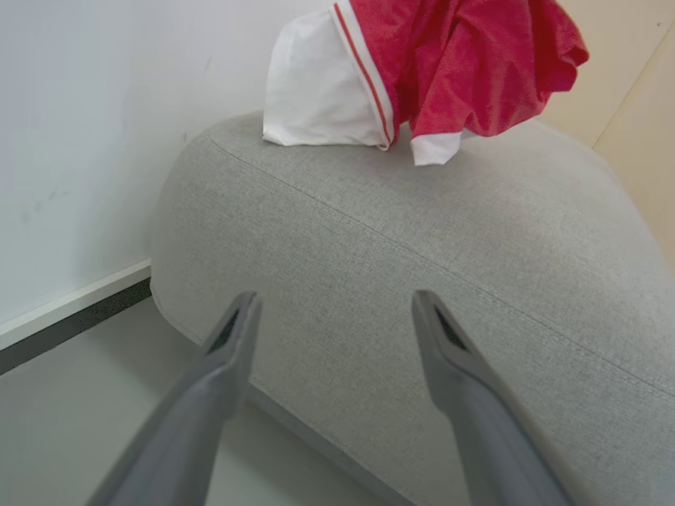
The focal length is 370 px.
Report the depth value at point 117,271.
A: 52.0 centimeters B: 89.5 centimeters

A

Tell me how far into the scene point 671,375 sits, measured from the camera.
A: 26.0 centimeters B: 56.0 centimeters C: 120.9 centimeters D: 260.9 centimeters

A

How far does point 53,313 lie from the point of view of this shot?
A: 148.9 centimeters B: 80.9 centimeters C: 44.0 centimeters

C

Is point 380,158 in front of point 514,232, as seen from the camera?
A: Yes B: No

B

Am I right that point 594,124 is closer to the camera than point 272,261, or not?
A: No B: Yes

A

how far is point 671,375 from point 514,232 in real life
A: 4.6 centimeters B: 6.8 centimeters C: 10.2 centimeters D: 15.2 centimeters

D

